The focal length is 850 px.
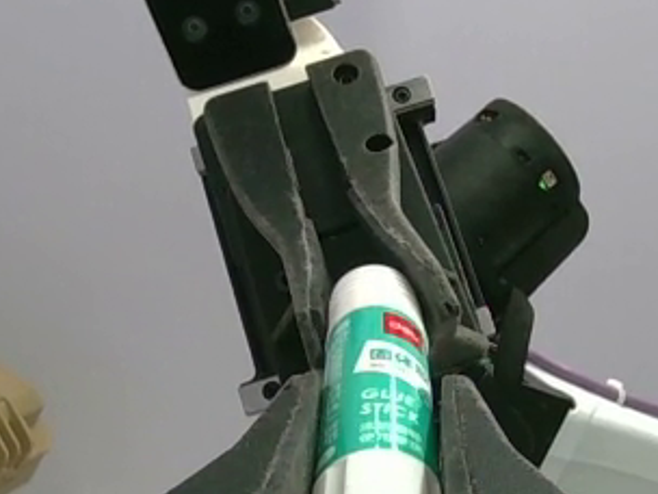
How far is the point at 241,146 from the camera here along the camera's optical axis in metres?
0.25

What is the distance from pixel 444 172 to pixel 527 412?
0.364ft

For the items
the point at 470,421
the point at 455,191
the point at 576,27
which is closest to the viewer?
the point at 470,421

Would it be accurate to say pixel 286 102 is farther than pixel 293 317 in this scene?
Yes

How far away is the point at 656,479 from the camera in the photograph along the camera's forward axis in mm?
410

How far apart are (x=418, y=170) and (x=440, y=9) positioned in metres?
0.53

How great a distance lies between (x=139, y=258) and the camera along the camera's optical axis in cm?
81.9

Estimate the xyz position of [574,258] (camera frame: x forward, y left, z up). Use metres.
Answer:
(0.778, -0.231, -0.011)

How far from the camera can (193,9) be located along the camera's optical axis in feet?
0.93

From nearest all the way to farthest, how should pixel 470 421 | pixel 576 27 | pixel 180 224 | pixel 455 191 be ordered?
pixel 470 421
pixel 455 191
pixel 576 27
pixel 180 224

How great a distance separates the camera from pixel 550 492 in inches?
3.54

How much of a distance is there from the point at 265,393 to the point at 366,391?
0.413 feet

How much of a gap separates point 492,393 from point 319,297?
17.5cm

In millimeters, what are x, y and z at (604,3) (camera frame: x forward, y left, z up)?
(755, -250, 221)

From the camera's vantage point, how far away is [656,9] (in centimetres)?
75.1

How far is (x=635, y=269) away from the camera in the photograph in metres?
0.78

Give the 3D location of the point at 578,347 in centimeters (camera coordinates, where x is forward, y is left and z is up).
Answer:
(78.7, -23.8, -9.6)

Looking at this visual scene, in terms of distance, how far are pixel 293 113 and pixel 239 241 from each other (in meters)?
0.04

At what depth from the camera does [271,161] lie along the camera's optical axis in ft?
0.81

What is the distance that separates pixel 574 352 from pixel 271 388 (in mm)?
593

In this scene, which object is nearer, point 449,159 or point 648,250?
point 449,159

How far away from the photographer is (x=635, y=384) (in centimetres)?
78.8

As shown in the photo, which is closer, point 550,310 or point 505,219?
point 505,219
